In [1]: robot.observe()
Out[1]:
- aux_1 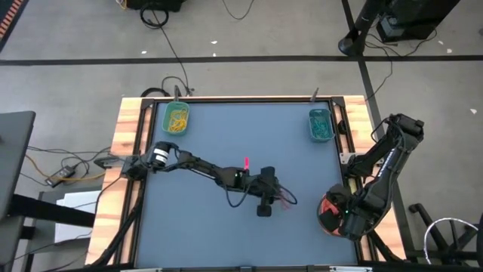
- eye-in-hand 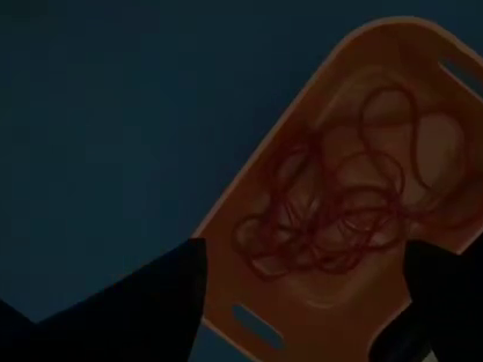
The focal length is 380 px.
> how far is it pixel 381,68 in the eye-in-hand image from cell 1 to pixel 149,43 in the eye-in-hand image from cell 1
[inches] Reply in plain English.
They're about 4.7 inches apart.
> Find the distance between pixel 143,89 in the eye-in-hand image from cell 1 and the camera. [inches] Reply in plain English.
Roughly 8.3 inches.
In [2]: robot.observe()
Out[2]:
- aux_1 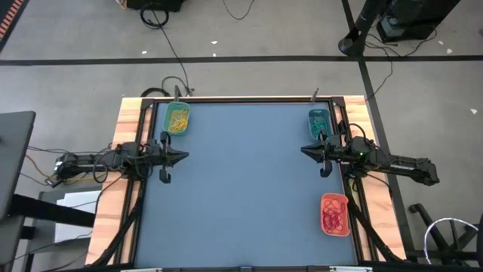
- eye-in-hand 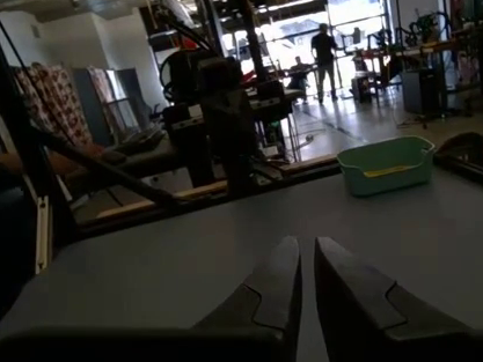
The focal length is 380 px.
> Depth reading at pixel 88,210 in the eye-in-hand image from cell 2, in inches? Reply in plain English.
The camera is 36.5 inches from pixel 88,210 in the eye-in-hand image from cell 2.
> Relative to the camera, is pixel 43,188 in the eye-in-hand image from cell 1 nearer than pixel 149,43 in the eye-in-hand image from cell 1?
no
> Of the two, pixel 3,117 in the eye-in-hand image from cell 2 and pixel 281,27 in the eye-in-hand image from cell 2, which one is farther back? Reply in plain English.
My answer is pixel 281,27 in the eye-in-hand image from cell 2.
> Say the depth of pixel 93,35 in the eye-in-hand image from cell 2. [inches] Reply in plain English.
That's 188.7 inches.
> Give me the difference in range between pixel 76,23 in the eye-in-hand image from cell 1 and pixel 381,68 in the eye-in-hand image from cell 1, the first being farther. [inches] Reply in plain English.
Roughly 1.2 inches farther from the camera.
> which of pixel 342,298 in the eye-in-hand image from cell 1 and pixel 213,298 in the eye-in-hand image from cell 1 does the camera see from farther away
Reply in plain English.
Pixel 342,298 in the eye-in-hand image from cell 1 is the farther one.
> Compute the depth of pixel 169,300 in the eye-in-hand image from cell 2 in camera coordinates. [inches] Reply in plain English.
Maybe 18.6 inches.
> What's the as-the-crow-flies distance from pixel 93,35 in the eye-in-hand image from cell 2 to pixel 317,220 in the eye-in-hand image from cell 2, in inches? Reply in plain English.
Estimated: 196.1 inches.
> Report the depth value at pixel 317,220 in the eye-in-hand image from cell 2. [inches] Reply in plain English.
Looks like 22.8 inches.
